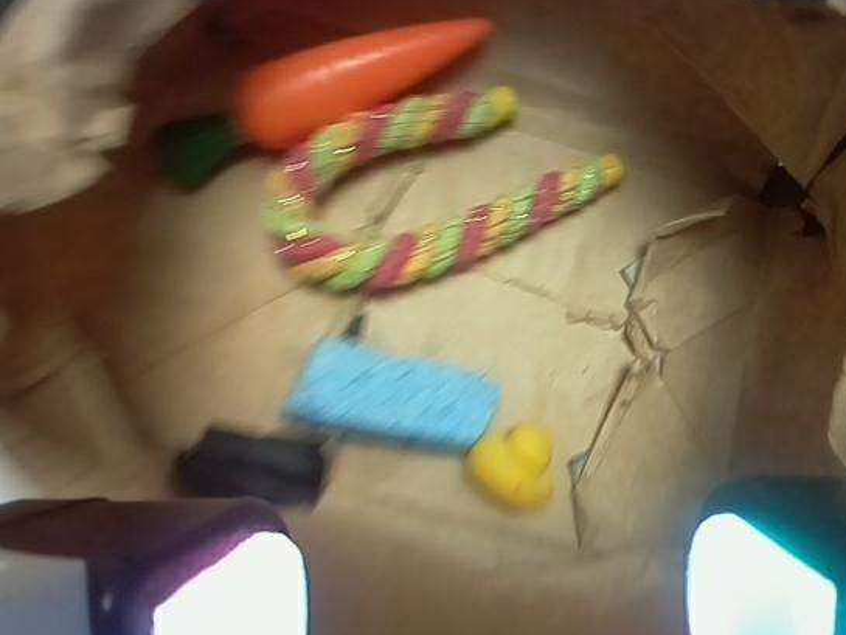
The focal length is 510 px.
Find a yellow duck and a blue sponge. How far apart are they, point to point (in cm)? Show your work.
Yellow duck: at (508, 464), depth ~ 17.8 cm
Blue sponge: at (360, 392), depth ~ 17.2 cm
Difference across the image ~ 5.6 cm
Depth difference = 17.8 - 17.2 = 0.6 cm
Straight-line distance = sqrt(difference across the image**2 + depth difference**2) = sqrt(5.6**2 + 0.6**2) = 5.6 cm
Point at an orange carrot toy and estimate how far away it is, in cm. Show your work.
Pixel: (301, 92)
Edge pixels: (163, 156), (464, 19)
Span in pixels = sqrt((464 - 163)**2 + (156 - 19)**2) = 331 px
Real span ~ 12.3 cm
Distance from the camera = focal length * real span / span in pixels = 510 * 12.3 / 331 = 19.0 cm
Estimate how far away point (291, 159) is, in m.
0.18
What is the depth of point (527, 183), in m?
0.21
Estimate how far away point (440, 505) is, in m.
0.19
